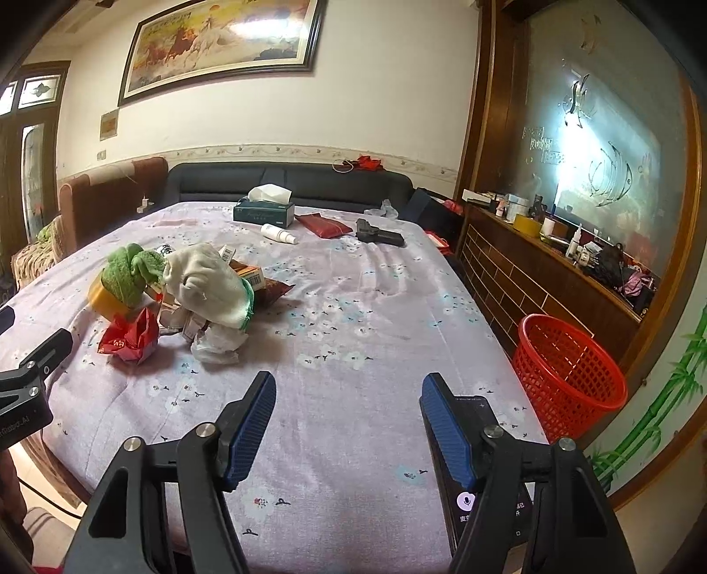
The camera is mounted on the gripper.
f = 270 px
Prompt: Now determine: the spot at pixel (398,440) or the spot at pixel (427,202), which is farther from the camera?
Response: The spot at pixel (427,202).

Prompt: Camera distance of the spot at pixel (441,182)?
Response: 174 centimeters.

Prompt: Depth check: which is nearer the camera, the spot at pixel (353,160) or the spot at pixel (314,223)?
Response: The spot at pixel (314,223).

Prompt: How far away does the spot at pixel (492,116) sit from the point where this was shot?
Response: 105 centimeters.

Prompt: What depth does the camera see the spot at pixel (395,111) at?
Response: 151 centimeters.

